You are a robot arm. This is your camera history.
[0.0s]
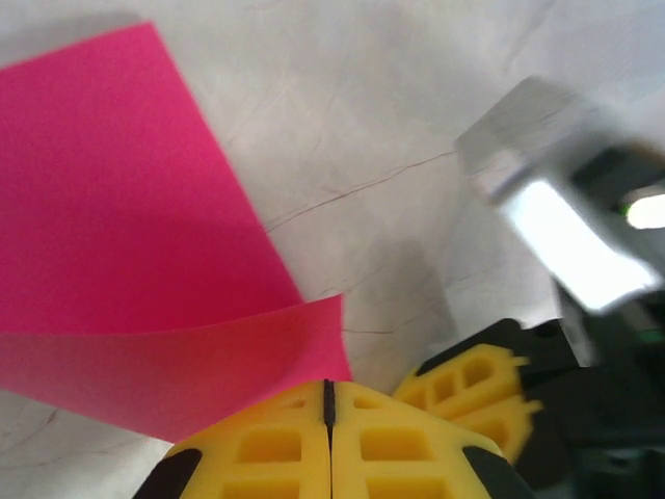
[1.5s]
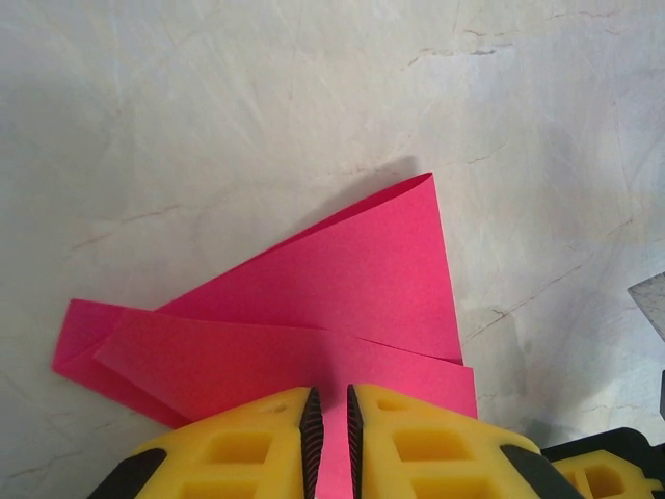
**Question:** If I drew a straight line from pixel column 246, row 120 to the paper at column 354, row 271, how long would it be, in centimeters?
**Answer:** 4.0 cm.

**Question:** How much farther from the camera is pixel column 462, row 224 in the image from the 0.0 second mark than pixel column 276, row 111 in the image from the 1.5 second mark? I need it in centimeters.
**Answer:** 7.9 cm.

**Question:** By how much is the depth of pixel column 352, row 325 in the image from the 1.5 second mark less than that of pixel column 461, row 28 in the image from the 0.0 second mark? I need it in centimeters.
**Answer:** 4.9 cm.

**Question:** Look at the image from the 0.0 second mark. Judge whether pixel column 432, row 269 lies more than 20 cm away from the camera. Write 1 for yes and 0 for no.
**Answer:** 0

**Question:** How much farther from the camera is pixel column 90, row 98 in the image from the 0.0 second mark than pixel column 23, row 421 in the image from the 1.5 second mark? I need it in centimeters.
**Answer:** 2.1 cm.

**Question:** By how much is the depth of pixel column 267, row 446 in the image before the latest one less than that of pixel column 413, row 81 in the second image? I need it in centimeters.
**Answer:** 2.1 cm.

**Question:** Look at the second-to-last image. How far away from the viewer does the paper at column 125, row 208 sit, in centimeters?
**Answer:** 8.9 cm.

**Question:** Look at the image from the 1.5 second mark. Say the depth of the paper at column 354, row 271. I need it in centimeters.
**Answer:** 9.2 cm.

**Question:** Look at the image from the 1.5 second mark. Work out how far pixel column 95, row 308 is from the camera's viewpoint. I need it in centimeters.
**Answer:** 6.4 cm.

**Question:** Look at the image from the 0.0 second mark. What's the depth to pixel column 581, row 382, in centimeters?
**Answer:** 9.5 cm.

